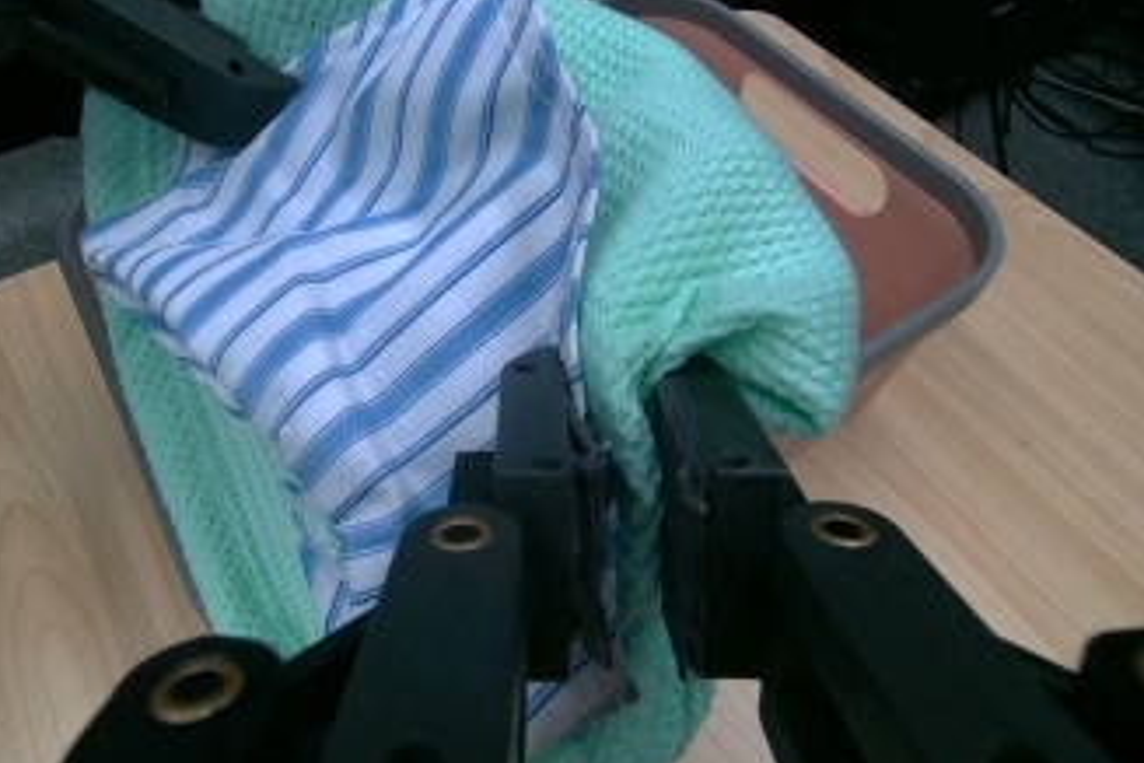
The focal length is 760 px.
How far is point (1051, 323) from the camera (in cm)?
34.4
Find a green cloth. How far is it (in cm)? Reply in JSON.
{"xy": [718, 278], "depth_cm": 9.5}
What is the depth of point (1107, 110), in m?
1.540
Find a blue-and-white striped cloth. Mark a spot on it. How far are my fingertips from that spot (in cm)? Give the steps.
Where the fingertips would meet: pixel (604, 400), depth ≈ 11.2 cm
Blue-and-white striped cloth: pixel (348, 264), depth ≈ 12.2 cm
Forward = object depth − fingertip depth = 12.2 − 11.2 = 1.0 cm
Right of the fingertips ≈ -4.0 cm
Down from the fingertips ≈ -2.1 cm
Straight-line distance = √(forward² + right² + down²) = √(1.0² + (-4.0)² + (-2.1)²) = 4.6 cm
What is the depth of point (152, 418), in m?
0.181
